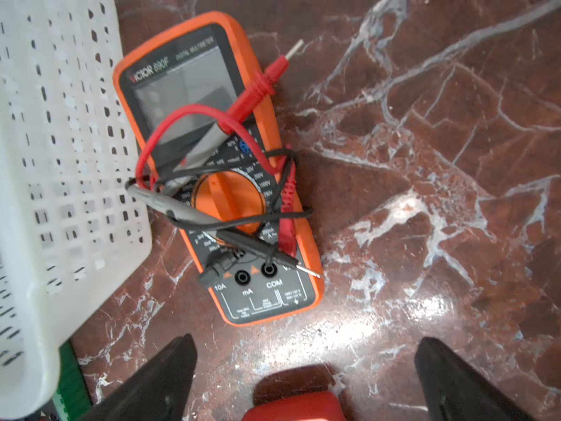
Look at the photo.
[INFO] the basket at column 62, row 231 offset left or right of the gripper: left: 12.3 cm
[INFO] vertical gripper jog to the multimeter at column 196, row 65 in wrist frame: up: 9.7 cm
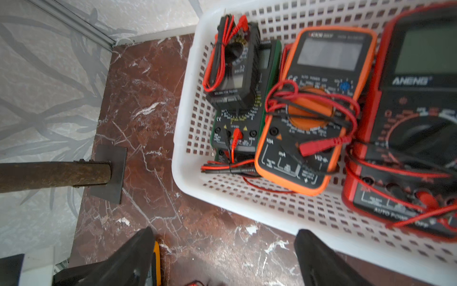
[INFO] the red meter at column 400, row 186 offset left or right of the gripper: right: 16.7 cm
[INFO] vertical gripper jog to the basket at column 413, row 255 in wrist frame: down: 4.7 cm
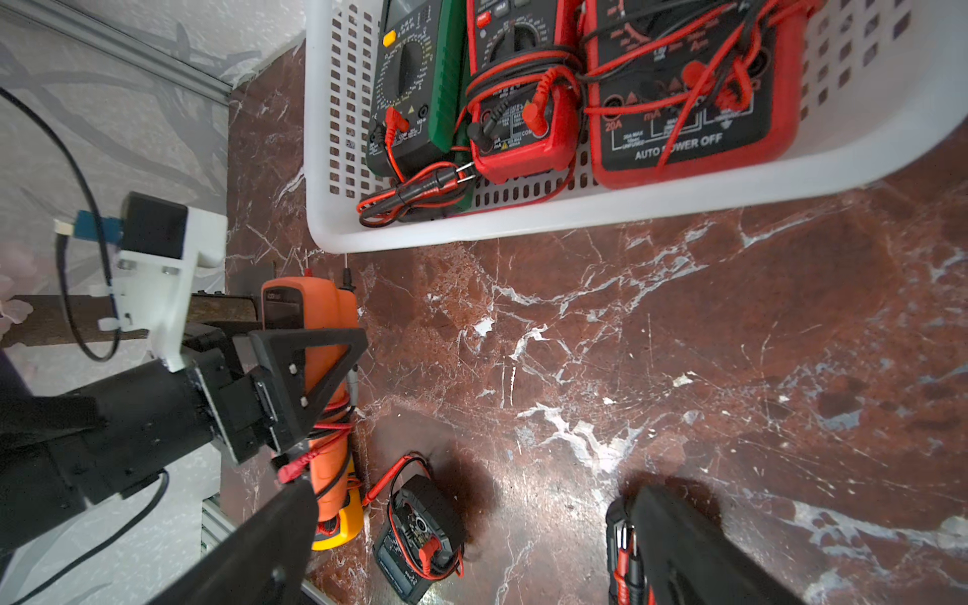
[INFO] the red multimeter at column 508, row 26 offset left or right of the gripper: right: 2.3 cm
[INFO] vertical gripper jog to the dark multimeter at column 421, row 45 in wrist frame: up: 13.7 cm
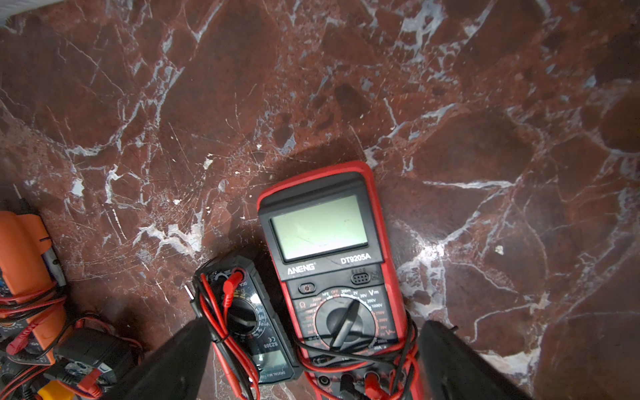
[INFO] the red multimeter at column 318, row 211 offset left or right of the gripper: right: 0.3 cm
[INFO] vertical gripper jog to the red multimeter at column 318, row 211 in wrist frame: up: 1.3 cm
